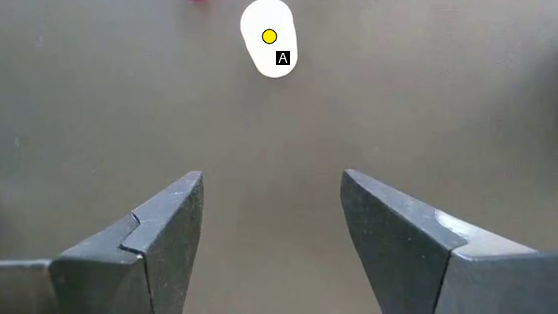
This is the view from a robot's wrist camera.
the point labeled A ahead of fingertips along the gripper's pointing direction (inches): 4.2
